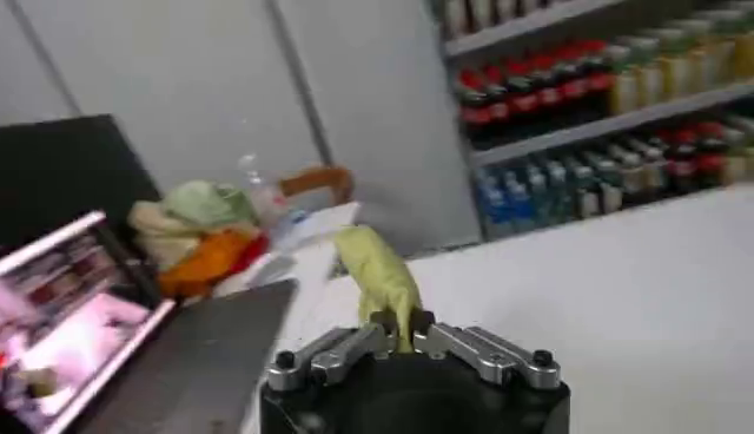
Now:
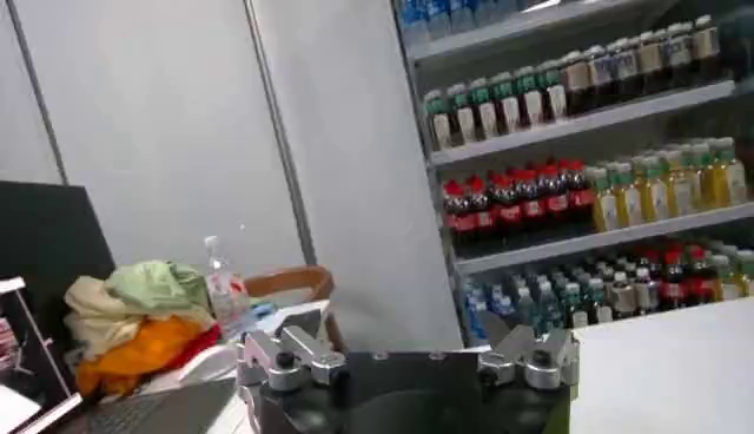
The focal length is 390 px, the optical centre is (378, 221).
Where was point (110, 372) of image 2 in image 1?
[184, 279]
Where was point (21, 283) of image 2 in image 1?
[102, 215]
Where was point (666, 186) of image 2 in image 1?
[690, 62]
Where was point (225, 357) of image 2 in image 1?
[276, 263]
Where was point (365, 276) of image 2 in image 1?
[382, 171]
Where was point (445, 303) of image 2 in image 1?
[461, 195]
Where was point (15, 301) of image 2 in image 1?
[103, 231]
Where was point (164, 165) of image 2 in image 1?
[166, 74]
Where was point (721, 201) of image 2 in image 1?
[748, 73]
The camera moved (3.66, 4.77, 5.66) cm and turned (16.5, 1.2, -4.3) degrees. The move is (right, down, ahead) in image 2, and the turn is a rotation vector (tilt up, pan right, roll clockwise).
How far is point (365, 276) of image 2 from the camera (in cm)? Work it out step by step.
Match in image 1: (382, 171)
Lens distortion: small
With the camera's turn undone = (382, 171) rotated by (-16.5, -1.2, 4.3) degrees = (373, 284)
Disparity in x = 373 - 365 = 8 px, too small to triangulate
Depth ≈ 188.8 cm
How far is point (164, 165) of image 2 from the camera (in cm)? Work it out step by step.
Match in image 1: (166, 74)
Lens distortion: small
With the camera's turn undone = (166, 74) rotated by (-16.5, -1.2, 4.3) degrees = (177, 177)
Disparity in x = 177 - 164 = 13 px
Pixels from centre = 177 - 378 = -201 px
Depth = (focal length × move right - pixels from centre × move ahead) / disparity = (390 × 3.66 - (-201) × 5.66) / 13 = (1427.4 - (-1137.66)) / 13 = 2565.06 / 13 = 197.3 cm
